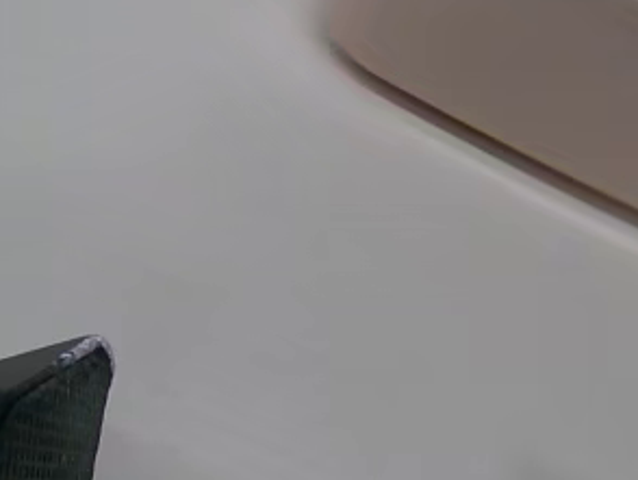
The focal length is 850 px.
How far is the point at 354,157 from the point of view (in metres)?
0.19

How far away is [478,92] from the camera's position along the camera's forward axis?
0.19 m

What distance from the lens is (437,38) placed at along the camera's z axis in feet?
0.60

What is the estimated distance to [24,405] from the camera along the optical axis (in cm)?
7.5

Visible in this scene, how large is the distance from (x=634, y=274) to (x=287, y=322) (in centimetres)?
8.3

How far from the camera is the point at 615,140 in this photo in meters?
0.18

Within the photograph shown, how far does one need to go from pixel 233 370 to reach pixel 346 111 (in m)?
0.08

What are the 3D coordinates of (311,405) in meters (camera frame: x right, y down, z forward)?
(-0.001, 0.028, 0.142)

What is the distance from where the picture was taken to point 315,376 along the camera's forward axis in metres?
0.15

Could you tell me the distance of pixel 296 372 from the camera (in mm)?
146

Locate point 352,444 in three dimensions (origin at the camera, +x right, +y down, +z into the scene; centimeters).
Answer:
(0.6, 3.4, 13.9)

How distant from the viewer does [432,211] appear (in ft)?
0.60

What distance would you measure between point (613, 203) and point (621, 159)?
0.053 feet

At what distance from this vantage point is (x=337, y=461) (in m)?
0.14

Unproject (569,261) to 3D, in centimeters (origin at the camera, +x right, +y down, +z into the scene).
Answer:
(5.4, 0.5, 18.3)

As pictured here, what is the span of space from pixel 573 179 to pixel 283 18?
0.08 metres
